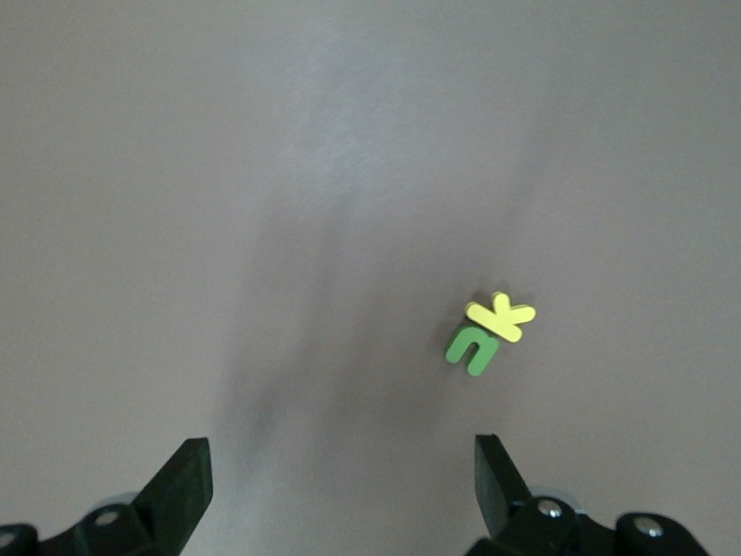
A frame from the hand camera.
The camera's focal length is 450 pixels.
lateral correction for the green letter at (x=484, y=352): Right.
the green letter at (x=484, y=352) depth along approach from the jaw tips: 0.083 meters.
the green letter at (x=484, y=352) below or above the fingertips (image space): Above.
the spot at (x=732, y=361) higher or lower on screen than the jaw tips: Higher.
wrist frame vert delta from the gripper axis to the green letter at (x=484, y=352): 0.010 meters up.
